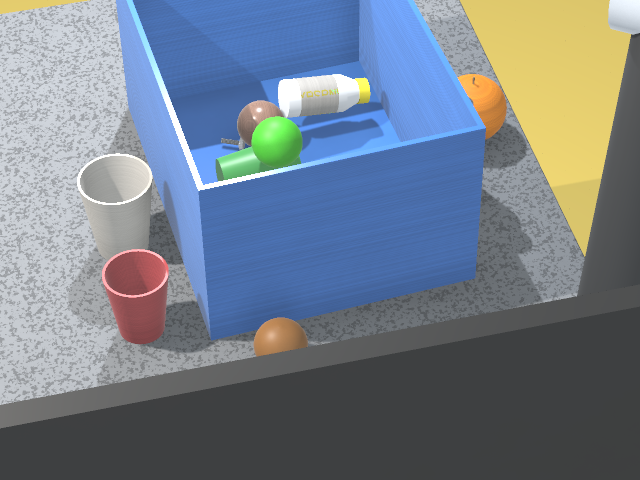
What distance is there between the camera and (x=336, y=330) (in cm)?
188.1

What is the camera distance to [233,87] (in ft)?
7.096

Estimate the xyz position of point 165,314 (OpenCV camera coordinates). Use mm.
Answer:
(-164, 79, 1869)

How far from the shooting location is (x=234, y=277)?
181.7cm

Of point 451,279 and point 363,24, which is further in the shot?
point 363,24

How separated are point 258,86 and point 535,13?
5.159 ft

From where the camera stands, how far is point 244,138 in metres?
2.051

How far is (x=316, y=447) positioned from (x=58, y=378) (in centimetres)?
65.2

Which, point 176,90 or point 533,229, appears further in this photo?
point 176,90

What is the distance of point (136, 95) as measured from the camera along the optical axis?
2.038 meters

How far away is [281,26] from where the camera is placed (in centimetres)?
212.1

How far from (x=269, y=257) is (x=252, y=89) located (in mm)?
404

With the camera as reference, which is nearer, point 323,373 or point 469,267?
point 323,373

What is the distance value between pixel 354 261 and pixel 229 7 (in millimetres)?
399

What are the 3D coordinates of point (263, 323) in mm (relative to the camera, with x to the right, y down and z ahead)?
(-60, 89, 1879)

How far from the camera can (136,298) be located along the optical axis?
1805 millimetres

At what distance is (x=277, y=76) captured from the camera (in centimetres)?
217.4
